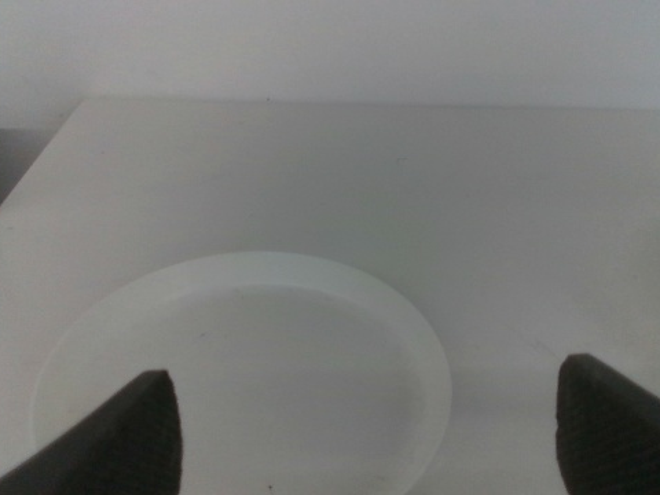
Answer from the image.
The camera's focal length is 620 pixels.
<question>how far behind the surface at (477, 455), depth-wise, is the surface at (79, 162)? Use a full sentence.</question>
<answer>Seen from the camera, the surface at (79, 162) lies further off than the surface at (477, 455) by about 23.6 centimeters.</answer>
<question>how far behind the surface at (491, 468), depth-wise, is the white bowl near (244, 365)? Use a full sentence.</question>
<answer>Seen from the camera, the white bowl near (244, 365) lies further off than the surface at (491, 468) by about 5.1 centimeters.</answer>
<question>how far behind the surface at (169, 283), depth-wise, is the surface at (399, 32)? Use a full sentence.</question>
<answer>Seen from the camera, the surface at (399, 32) lies further off than the surface at (169, 283) by about 22.0 centimeters.</answer>
<question>Report the depth value at the surface at (417, 29). Use a full sentence.</question>
<answer>The surface at (417, 29) is at a depth of 58.9 centimeters.</answer>
<question>Checking: how far is the surface at (94, 85) from my camera right now? Use a full sentence.</question>
<answer>In camera coordinates, the surface at (94, 85) has a depth of 62.4 centimeters.</answer>
<question>How long would a straight line from the surface at (399, 32) to the surface at (491, 468) be? Use a full sentence.</question>
<answer>Taking depth into account, the surface at (399, 32) and the surface at (491, 468) are 43.4 centimeters apart.</answer>
